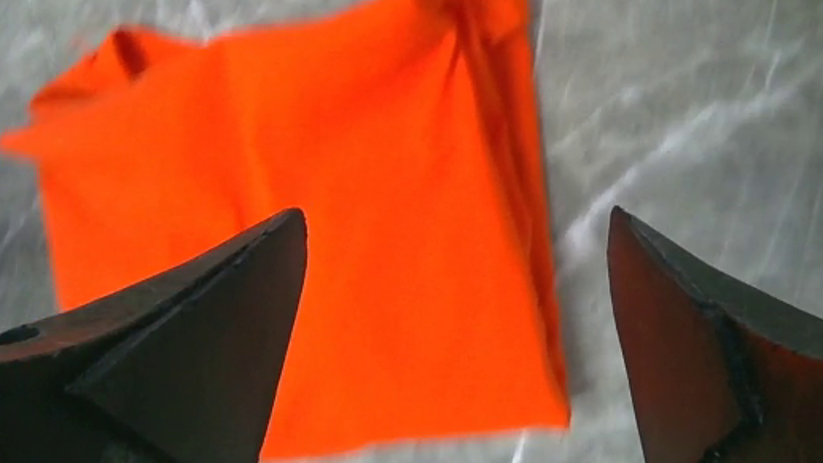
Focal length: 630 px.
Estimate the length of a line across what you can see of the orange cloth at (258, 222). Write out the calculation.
Real span ~ 24.2 cm
Edge pixels: (50, 247), (545, 189)
Span in pixels = sqrt((545 - 50)**2 + (247 - 189)**2) = 498 px
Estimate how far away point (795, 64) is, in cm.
25.3
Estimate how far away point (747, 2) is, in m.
0.257
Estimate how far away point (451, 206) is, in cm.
25.2
